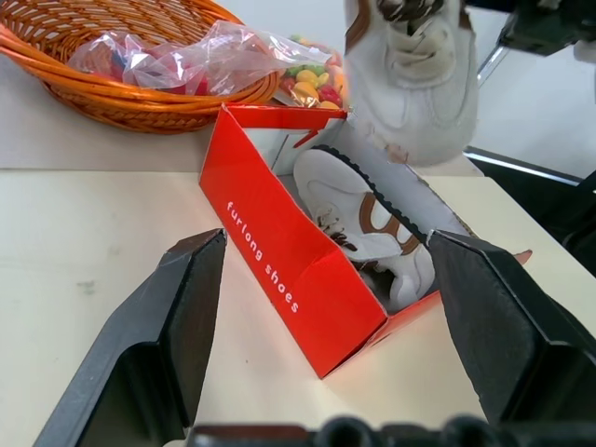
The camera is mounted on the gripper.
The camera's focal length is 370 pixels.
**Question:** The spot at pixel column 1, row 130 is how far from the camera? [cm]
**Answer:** That's 26.8 centimetres.

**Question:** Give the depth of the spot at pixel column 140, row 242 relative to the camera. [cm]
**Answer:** It's roughly 24.4 centimetres from the lens.

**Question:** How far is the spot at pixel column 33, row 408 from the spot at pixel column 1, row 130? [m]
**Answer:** approx 0.211 metres

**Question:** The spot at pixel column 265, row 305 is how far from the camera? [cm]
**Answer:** The spot at pixel column 265, row 305 sits about 25.4 centimetres away.

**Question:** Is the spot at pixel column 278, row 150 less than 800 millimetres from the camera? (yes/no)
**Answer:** yes

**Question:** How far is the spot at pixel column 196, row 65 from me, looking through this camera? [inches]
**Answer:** About 11.7 inches from the camera.

